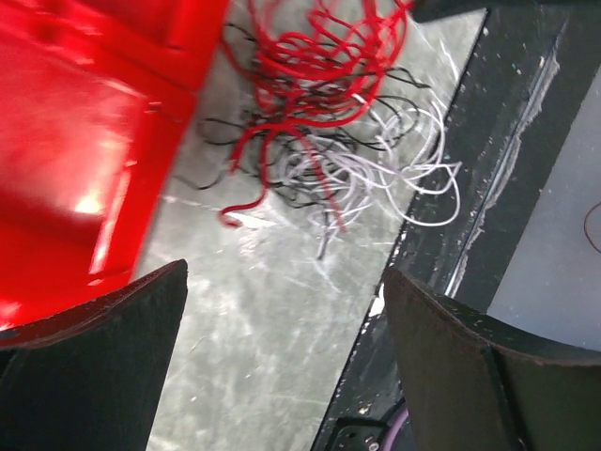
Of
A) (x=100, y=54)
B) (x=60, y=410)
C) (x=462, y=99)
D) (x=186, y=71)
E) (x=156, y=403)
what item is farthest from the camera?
(x=462, y=99)

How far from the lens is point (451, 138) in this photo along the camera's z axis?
279 mm

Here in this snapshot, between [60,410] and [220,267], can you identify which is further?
[220,267]

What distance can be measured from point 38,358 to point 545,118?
35.4 centimetres

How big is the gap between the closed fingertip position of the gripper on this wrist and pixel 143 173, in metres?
0.095

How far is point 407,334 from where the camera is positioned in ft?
0.379

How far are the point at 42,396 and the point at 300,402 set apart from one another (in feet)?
0.913

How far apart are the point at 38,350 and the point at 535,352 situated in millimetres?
89

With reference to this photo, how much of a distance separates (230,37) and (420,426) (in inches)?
8.57

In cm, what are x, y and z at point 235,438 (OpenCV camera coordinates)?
(-5.3, 17.6, 30.4)

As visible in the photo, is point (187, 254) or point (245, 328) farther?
point (245, 328)

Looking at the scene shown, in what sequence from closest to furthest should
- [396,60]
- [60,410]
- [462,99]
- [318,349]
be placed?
[60,410] → [396,60] → [462,99] → [318,349]

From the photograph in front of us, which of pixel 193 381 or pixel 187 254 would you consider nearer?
pixel 187 254

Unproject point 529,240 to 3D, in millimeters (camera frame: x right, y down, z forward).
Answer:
(207, 11, 327)

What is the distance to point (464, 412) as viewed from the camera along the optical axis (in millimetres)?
76

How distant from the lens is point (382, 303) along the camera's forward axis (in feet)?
1.008

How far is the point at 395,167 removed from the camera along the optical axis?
27.3cm

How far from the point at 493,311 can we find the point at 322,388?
6.86 inches

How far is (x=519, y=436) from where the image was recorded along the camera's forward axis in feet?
0.203

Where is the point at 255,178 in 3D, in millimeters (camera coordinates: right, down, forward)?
(-29, -33, 246)

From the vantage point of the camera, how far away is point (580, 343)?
0.392 m

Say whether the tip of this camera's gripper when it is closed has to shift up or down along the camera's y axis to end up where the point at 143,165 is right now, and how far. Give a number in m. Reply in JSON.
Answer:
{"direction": "up", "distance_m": 0.049}

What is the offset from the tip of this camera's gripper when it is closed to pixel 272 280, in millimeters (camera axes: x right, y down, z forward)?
(-14, 21, 123)

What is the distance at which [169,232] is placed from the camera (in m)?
0.241

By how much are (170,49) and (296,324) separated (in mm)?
207

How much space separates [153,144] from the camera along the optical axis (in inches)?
7.23

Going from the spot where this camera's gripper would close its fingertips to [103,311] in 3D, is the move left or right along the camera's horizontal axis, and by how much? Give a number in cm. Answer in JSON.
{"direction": "left", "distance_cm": 4.3}
